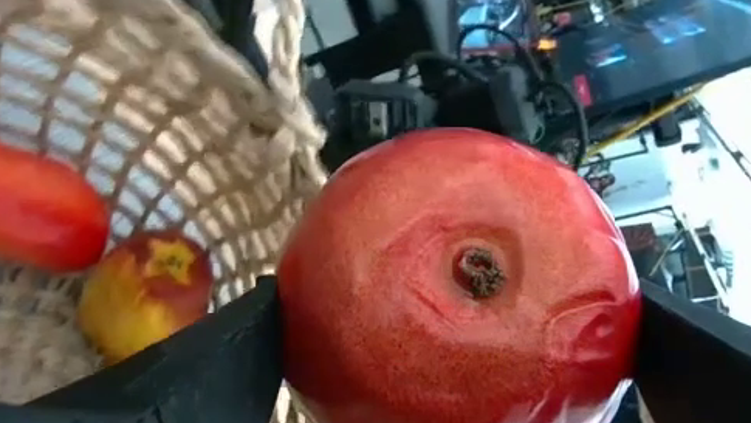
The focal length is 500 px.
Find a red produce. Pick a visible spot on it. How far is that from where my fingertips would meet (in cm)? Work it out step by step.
Where the fingertips would meet: at (461, 296), depth ≈ 10.9 cm
Red produce: at (459, 278), depth ≈ 8.6 cm
Forward = object depth − fingertip depth = 8.6 − 10.9 = -2.3 cm
Right of the fingertips ≈ -0.3 cm
Down from the fingertips ≈ -0.7 cm
Distance = √(forward² + right² + down²) = √((-2.3)² + (-0.3)² + (-0.7)²) = 2.4 cm
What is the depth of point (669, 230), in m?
5.084
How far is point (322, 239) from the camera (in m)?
0.092
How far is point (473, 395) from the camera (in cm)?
8.1
